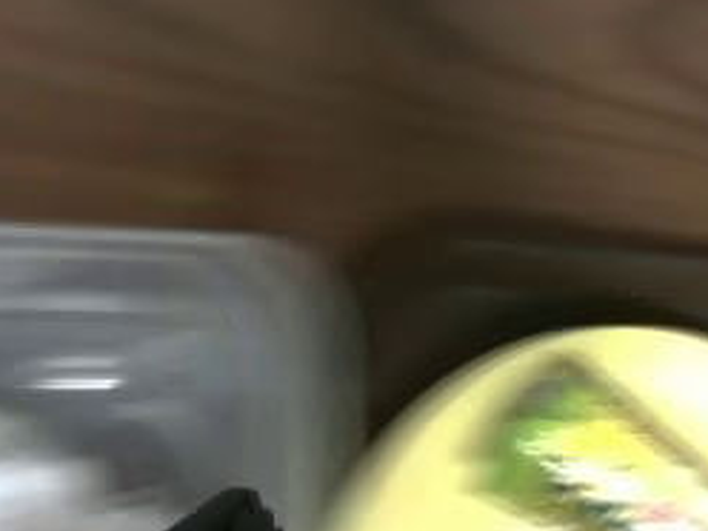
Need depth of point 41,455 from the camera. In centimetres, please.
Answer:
Estimated at 25.9 centimetres.
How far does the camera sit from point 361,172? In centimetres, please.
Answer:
It's roughly 29.7 centimetres from the lens.
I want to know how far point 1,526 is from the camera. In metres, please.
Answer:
Roughly 0.251 metres from the viewpoint.
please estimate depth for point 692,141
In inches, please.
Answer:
12.5 inches from the camera.
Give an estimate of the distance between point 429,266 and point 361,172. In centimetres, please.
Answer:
Somewhere around 3.7 centimetres.
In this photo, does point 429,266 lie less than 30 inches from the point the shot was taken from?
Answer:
Yes.
